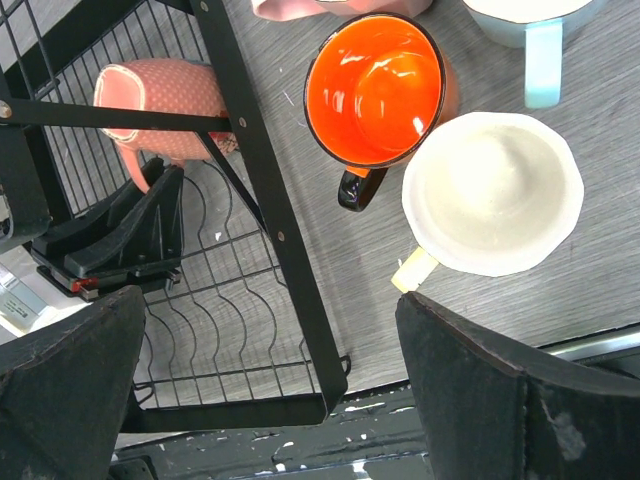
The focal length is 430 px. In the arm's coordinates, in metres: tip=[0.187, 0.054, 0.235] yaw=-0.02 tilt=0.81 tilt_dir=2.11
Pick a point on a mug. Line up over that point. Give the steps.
Mug: pixel (493, 184)
Spot straight below the gripper: (413, 215)
Error right in the image: about 0.056 m
Error up in the image: about 0.028 m
Image right, in the arm's axes = (cos(yaw), sin(yaw)) = (cos(-0.02), sin(-0.02)) = (1.000, -0.020)
Image up, in the arm's axes = (-sin(yaw), cos(yaw)) = (0.020, 1.000)
Move = error right * image right + error up * image up = 0.056 * (1.000, -0.020) + 0.028 * (0.020, 1.000) = (0.057, 0.027) m
Target = tip + move = (0.187, 0.054) + (0.057, 0.027) = (0.244, 0.081) m
Distance to move = sqrt(0.057^2 + 0.027^2) = 0.063 m
Already lined up (within 0.02 m)? 0.063 >= 0.02, so no
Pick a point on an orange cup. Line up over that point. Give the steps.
Orange cup: pixel (381, 90)
Spot straight below the gripper: (413, 215)
Error right in the image: about -0.027 m
Error up in the image: about 0.095 m
Image right, in the arm's axes = (cos(yaw), sin(yaw)) = (cos(-0.02), sin(-0.02)) = (1.000, -0.020)
Image up, in the arm's axes = (-sin(yaw), cos(yaw)) = (0.020, 1.000)
Move = error right * image right + error up * image up = -0.027 * (1.000, -0.020) + 0.095 * (0.020, 1.000) = (-0.025, 0.096) m
Target = tip + move = (0.187, 0.054) + (-0.025, 0.096) = (0.162, 0.150) m
Distance to move = sqrt((-0.025)^2 + 0.096^2) = 0.099 m
Already lined up (within 0.02 m)? 0.099 >= 0.02, so no
